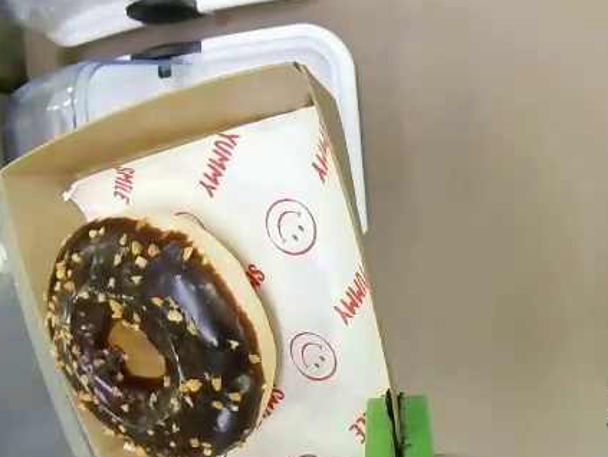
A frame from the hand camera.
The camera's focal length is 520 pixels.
camera-to-donut at (x=160, y=341) distance (cm): 15.9
camera-to-spot at pixel (x=272, y=204) distance (cm): 16.9
camera-to-spot at pixel (x=541, y=141) distance (cm): 41.1
camera-to-spot at pixel (x=285, y=217) distance (cm): 16.7
